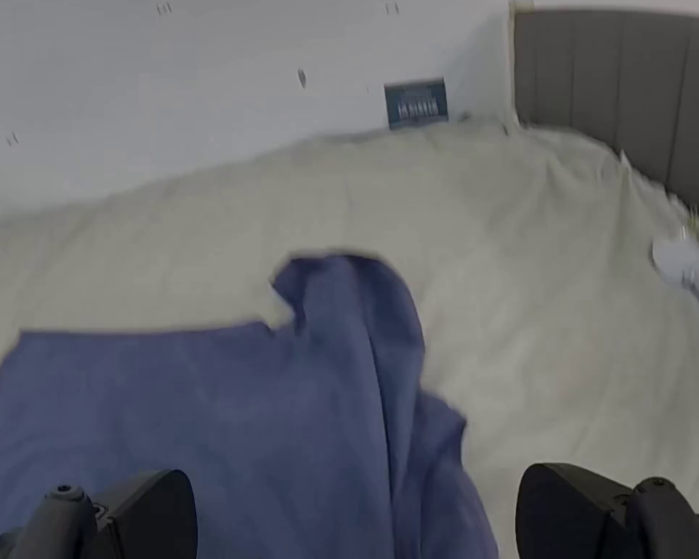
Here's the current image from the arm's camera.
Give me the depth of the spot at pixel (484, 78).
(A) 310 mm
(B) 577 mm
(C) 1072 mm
C
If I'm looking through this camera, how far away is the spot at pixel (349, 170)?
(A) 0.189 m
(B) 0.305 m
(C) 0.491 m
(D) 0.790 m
D
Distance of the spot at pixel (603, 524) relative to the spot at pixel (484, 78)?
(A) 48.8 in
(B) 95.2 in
A
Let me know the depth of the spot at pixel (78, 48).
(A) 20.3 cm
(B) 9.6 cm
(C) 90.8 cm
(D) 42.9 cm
C
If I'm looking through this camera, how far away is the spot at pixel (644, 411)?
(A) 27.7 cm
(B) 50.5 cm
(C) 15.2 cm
A
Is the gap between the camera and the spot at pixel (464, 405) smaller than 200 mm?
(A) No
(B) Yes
A
